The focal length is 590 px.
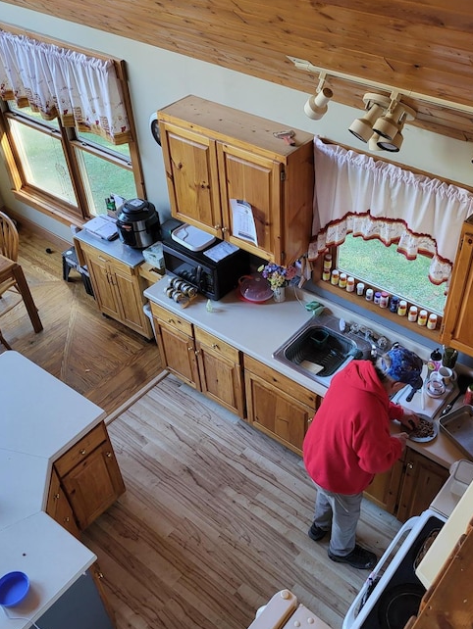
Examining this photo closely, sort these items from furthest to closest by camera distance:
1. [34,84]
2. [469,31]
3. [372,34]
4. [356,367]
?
[34,84]
[356,367]
[372,34]
[469,31]

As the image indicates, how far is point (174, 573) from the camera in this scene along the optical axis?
136 inches

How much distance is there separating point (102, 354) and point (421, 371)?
2602mm

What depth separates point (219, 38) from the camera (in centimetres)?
296

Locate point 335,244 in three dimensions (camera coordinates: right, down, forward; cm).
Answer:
(59, -42, 353)

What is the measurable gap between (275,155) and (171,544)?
7.65 feet

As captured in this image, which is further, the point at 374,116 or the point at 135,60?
the point at 135,60

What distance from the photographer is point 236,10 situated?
2.47 m

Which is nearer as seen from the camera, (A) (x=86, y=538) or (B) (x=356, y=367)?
(B) (x=356, y=367)

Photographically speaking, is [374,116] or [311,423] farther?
[311,423]

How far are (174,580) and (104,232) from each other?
8.53 feet

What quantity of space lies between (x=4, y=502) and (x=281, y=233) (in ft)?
6.32

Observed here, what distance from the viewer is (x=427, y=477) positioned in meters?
3.13

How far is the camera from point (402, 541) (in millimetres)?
2704

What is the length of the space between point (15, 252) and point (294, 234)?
2.77 m

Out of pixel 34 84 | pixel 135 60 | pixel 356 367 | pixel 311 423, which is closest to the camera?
pixel 356 367

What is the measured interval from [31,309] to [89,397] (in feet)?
3.35

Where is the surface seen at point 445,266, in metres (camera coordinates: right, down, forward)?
(1.08, -0.25, 3.01)

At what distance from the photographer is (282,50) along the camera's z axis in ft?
8.75

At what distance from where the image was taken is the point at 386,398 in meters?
2.81

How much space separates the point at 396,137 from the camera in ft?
7.96

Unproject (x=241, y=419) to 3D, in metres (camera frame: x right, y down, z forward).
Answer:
(0.04, 0.75, 4.20)

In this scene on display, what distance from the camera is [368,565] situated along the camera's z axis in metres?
3.37
